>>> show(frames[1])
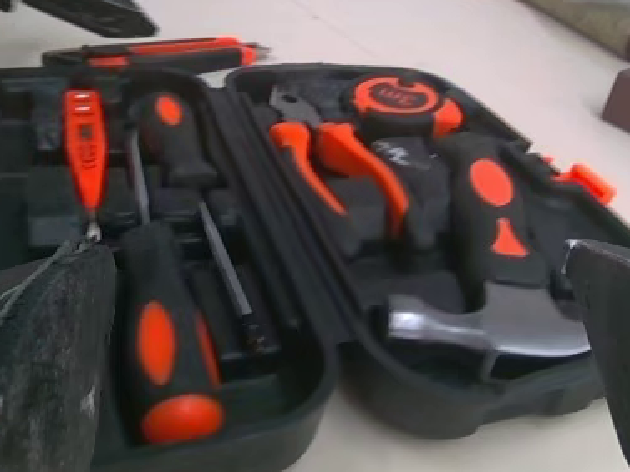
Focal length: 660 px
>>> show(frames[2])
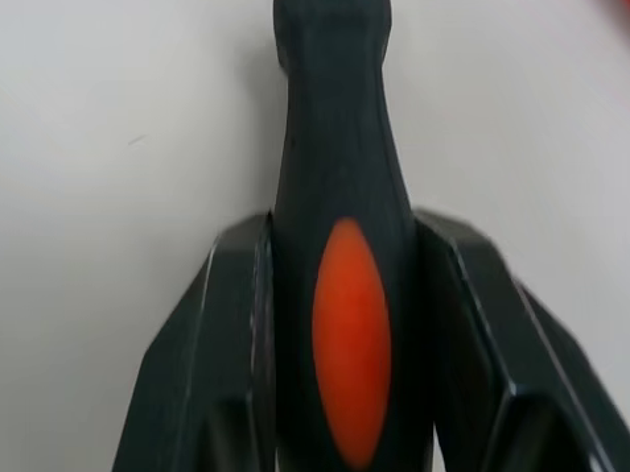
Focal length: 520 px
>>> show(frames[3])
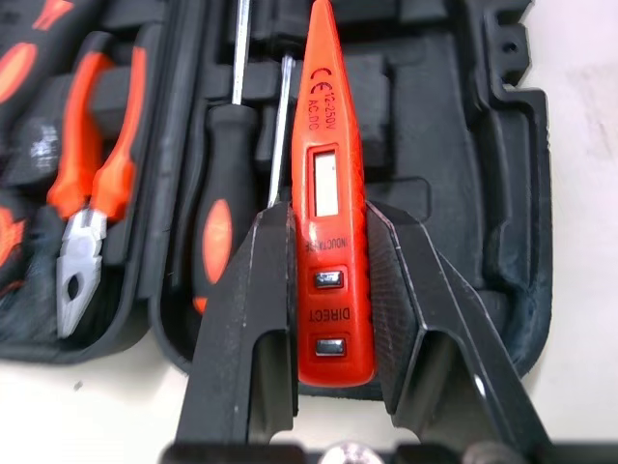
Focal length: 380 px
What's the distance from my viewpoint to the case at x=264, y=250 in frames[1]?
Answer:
24.5 cm
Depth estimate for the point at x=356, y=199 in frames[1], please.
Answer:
27.9 cm
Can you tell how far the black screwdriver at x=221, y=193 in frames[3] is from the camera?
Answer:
15.9 cm
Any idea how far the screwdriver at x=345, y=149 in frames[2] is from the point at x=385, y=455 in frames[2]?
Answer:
4.5 cm
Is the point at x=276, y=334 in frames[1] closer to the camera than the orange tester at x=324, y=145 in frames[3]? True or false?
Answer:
false
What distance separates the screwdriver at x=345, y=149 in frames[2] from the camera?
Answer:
8.3 cm
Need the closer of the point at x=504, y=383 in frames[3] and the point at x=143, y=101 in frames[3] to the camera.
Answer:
the point at x=504, y=383 in frames[3]
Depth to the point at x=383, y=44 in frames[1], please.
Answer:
53.6 cm
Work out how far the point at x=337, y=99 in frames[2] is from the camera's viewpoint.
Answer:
8.6 cm
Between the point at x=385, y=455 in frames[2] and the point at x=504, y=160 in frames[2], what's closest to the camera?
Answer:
the point at x=385, y=455 in frames[2]
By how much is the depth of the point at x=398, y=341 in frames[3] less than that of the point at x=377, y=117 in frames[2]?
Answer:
2.2 cm
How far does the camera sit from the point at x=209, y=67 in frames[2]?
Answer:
11.1 cm
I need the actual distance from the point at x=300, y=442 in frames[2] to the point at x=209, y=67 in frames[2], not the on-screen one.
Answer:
7.8 cm
